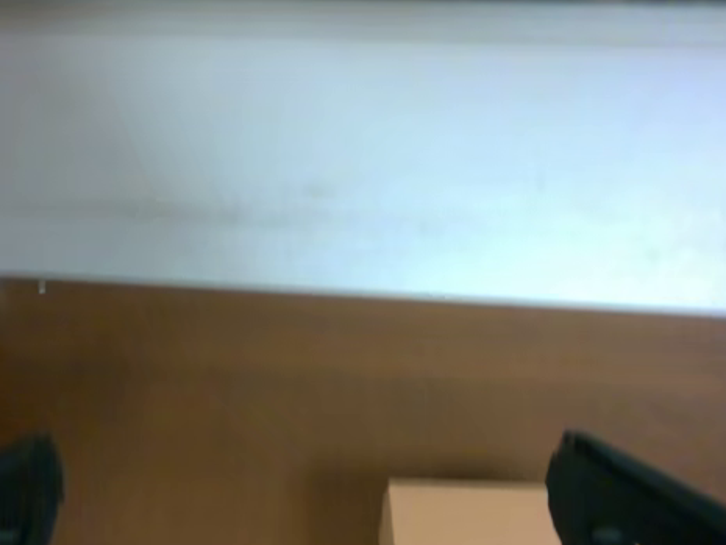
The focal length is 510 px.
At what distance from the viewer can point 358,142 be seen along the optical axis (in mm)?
616

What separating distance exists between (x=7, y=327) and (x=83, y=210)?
0.639ft

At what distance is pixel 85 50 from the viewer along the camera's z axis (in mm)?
545

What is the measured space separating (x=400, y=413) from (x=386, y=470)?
0.078 m

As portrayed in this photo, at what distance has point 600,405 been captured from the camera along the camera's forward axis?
2.069 ft

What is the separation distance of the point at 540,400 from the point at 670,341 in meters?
0.234

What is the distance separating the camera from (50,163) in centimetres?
62.9

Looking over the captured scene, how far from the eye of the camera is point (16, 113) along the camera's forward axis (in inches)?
23.14

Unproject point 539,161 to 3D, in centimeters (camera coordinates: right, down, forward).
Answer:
(21.0, -13.3, 63.1)

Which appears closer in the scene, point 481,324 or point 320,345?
point 320,345

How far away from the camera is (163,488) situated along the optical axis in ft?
1.638

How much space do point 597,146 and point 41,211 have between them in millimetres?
732

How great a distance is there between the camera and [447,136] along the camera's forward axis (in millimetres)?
611

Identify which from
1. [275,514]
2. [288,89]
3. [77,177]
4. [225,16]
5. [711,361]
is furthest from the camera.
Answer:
[711,361]

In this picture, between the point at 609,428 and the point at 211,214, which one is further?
the point at 211,214

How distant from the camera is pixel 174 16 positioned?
1.730 ft

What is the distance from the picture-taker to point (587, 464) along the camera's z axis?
0.086 metres

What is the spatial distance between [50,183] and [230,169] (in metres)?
0.253

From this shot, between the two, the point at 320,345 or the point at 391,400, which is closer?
the point at 391,400

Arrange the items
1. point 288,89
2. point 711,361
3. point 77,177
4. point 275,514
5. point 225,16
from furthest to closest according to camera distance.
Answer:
point 711,361, point 77,177, point 288,89, point 225,16, point 275,514

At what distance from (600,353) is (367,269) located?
32.8 centimetres

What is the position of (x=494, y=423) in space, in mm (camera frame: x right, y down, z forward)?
(148, 174, 596)

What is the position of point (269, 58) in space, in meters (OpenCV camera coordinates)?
(-0.105, -0.237, 0.555)
